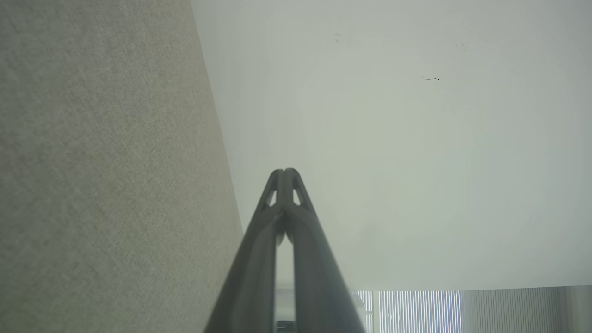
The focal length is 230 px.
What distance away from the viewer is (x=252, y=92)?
59.4cm

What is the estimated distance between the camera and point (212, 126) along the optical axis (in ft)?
1.185

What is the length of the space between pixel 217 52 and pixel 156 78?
1.210 feet

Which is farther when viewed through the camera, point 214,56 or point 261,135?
point 261,135

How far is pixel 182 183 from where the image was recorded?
26.5 cm

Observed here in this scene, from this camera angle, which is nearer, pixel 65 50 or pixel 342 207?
pixel 65 50

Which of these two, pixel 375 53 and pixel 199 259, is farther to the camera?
pixel 375 53

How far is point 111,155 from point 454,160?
0.852 meters

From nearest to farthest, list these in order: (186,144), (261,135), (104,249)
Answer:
(104,249) → (186,144) → (261,135)

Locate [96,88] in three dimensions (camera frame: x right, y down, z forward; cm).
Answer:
(-13.7, -4.9, 15.2)

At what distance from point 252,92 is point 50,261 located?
527 mm

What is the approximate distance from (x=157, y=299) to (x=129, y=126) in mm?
173

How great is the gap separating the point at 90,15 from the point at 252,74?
439mm

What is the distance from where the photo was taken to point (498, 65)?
1.797 feet

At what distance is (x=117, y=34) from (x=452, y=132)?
0.780 m

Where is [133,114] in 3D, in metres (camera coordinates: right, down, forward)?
(-0.135, -0.038, 0.188)

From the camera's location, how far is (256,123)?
647 mm

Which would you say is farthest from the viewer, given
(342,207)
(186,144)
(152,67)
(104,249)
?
(342,207)

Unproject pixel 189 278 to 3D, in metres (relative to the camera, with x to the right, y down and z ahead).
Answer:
(-0.133, 0.152, 0.284)

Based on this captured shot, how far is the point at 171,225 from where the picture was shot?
0.802 feet

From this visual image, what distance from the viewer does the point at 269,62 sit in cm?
55.0

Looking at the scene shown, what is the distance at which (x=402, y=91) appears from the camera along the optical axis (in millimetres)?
594

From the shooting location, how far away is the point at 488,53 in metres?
0.531
